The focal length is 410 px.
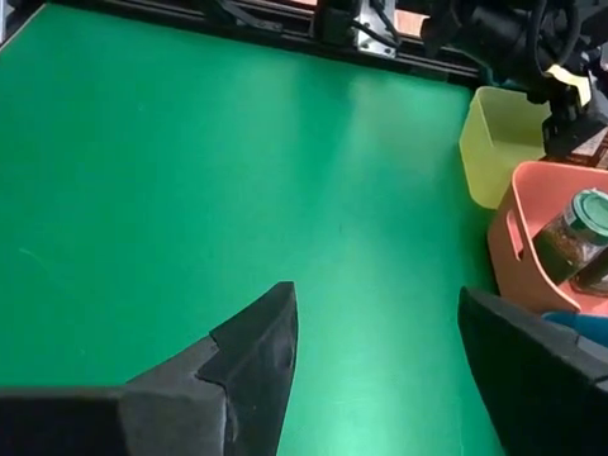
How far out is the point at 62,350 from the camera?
299 mm

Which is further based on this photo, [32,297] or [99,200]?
[99,200]

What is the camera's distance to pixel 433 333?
13.13 inches

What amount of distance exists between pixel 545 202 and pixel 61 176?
1.481 feet

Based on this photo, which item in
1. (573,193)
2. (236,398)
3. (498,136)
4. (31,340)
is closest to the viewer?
(236,398)

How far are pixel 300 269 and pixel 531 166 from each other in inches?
8.85

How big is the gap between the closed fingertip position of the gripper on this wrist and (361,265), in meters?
0.260

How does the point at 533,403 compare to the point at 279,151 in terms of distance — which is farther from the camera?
the point at 279,151

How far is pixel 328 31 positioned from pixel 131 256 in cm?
37.2

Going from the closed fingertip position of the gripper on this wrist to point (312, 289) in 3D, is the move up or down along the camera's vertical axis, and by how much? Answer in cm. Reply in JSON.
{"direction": "down", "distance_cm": 3.3}

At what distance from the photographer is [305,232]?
380 millimetres

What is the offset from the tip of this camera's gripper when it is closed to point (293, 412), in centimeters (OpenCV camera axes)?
(-2.8, 11.1, 18.1)

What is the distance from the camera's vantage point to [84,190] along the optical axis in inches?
14.97

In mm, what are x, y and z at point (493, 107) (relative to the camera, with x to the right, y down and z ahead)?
(216, -138, 447)

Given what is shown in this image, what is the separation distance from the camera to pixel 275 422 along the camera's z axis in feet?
0.275

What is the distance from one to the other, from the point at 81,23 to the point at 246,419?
0.597 meters

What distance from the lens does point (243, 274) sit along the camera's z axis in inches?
13.70

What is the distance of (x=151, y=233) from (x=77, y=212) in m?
0.065

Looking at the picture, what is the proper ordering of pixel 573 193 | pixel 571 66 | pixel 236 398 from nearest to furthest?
pixel 236 398 → pixel 571 66 → pixel 573 193

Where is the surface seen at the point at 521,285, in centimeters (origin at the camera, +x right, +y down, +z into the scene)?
(17.8, 4.7, 31.8)

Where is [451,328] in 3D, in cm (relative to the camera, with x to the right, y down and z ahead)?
(12.6, 8.6, 33.7)

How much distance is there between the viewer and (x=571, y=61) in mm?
331

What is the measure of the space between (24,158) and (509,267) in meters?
0.443

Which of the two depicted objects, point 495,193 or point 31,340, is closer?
point 31,340

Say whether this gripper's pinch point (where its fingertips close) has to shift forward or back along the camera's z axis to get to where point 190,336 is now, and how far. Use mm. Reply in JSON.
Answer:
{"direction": "forward", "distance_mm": 206}

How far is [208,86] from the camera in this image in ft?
1.585

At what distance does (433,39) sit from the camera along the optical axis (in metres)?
0.363
